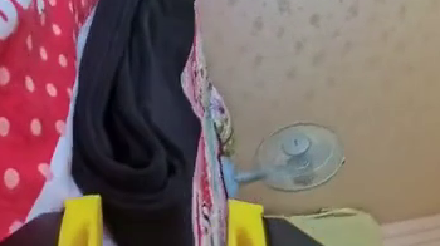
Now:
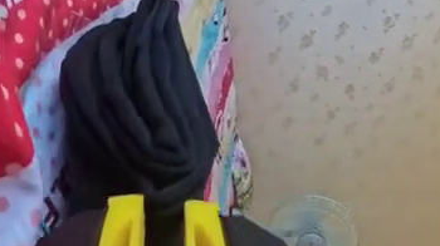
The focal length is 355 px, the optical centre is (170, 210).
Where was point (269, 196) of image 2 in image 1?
[250, 136]
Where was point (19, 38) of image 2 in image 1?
[56, 29]
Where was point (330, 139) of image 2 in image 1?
[301, 71]
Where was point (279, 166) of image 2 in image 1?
[256, 105]
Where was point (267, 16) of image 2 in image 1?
out of view
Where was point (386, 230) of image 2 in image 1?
[368, 149]
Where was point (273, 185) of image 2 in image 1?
[252, 125]
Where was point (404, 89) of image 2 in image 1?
[367, 11]
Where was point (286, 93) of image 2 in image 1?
[251, 33]
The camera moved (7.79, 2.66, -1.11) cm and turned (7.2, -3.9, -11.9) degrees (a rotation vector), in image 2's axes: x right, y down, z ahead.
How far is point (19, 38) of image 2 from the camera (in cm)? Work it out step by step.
Same point in image 1: (56, 29)
Lens distortion: too large to triangulate
Depth ~ 23.2 cm
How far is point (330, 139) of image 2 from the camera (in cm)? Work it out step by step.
Same point in image 1: (301, 71)
Lens distortion: too large to triangulate
Depth ~ 165.1 cm
